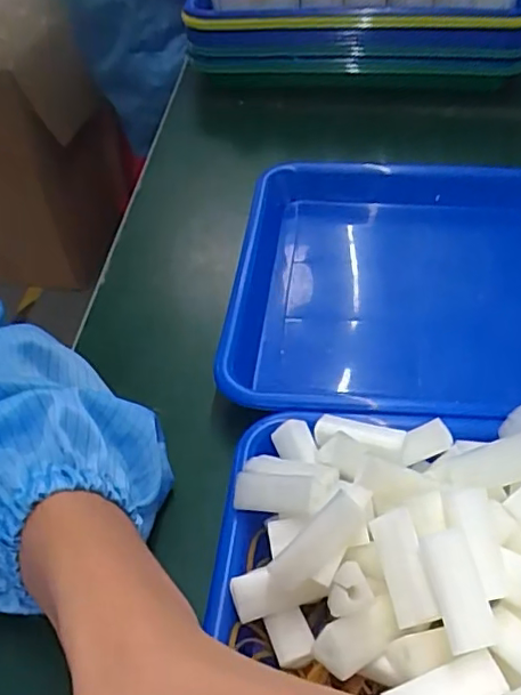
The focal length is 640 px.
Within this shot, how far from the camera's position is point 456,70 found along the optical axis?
0.629m

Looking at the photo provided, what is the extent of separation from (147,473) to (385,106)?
477 mm

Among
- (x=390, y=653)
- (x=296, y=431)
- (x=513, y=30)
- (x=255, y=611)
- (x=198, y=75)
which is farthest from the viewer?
(x=198, y=75)

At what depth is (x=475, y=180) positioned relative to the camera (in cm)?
50.2

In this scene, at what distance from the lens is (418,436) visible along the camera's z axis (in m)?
0.326

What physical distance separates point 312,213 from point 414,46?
0.765 ft

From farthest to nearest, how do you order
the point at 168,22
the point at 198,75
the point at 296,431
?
the point at 168,22 → the point at 198,75 → the point at 296,431

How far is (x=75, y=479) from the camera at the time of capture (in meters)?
0.274

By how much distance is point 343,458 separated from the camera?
31.7 centimetres

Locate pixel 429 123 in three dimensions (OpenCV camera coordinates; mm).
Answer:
(168, -220, 643)

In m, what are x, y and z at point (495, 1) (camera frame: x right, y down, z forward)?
(0.218, -0.318, 0.603)

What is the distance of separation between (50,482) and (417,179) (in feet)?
1.223

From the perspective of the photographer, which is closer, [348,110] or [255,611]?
[255,611]

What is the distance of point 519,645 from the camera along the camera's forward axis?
0.229 meters

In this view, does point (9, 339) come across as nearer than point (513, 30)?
Yes

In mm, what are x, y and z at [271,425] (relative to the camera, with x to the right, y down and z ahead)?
(6, 42, 345)

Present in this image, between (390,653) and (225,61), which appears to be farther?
(225,61)

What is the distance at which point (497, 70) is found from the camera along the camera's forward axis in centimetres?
62.7

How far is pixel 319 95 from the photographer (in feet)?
2.257

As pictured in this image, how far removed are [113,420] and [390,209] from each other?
31.0cm

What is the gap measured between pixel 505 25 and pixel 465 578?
1.832 feet

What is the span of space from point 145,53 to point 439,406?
1.076 m

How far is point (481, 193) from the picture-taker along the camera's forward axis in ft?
1.662
